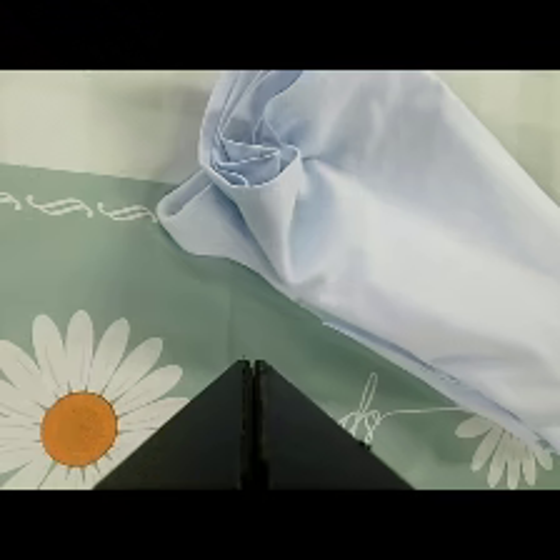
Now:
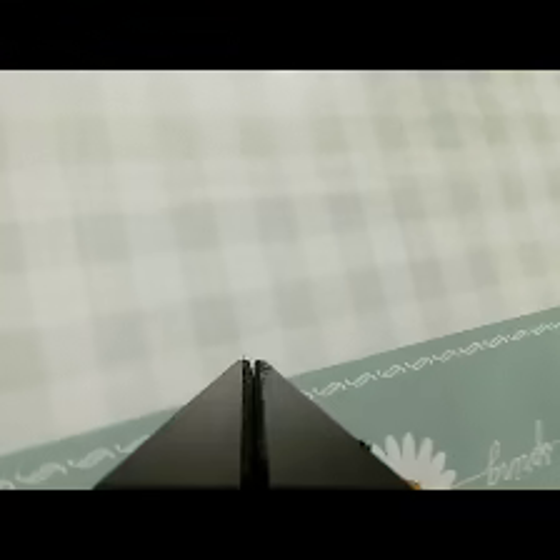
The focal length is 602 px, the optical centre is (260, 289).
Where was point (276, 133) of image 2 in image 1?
out of view
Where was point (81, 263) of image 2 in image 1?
out of view
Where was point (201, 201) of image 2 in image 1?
out of view
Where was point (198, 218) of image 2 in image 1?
out of view
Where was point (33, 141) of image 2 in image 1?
out of view
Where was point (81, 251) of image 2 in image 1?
out of view
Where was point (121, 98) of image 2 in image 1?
out of view
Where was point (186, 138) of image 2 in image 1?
out of view
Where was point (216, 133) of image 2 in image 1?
out of view
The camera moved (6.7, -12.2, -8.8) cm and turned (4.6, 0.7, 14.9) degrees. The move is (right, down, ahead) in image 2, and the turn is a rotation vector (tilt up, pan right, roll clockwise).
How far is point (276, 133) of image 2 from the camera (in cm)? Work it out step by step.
Match in image 1: out of view, so can't triangulate
Depth ~ 54.6 cm
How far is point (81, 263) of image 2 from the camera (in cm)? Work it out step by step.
Match in image 1: out of view, so can't triangulate
Depth ~ 45.3 cm
